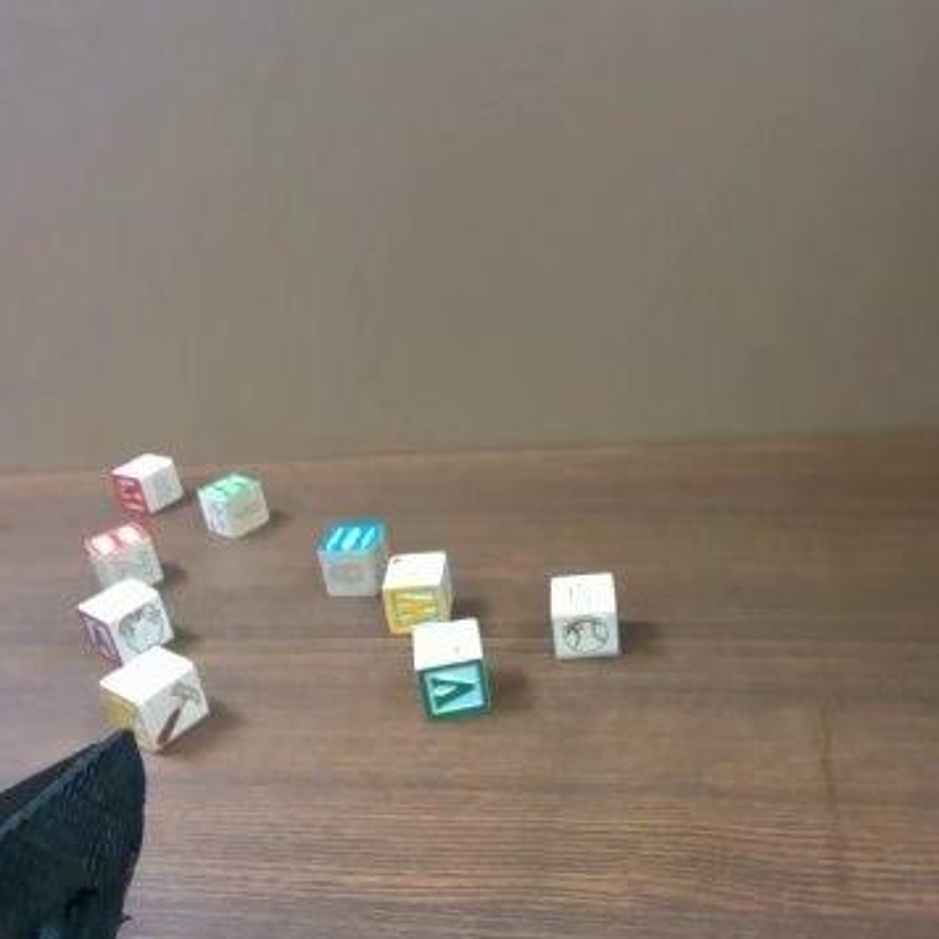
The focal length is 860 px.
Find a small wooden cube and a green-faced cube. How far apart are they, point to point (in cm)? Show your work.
Small wooden cube: pixel (151, 689), depth ≈ 36.8 cm
Green-faced cube: pixel (449, 668), depth ≈ 36.9 cm
Difference in the image plane ≈ 12.9 cm
Depth difference = 36.9 − 36.8 = 0.1 cm
Total distance = √(difference in the image plane² + depth difference²) = √(12.9² + 0.1²) = 12.9 cm
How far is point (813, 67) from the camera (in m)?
0.51
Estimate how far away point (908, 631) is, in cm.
40.0
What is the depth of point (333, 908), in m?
0.29
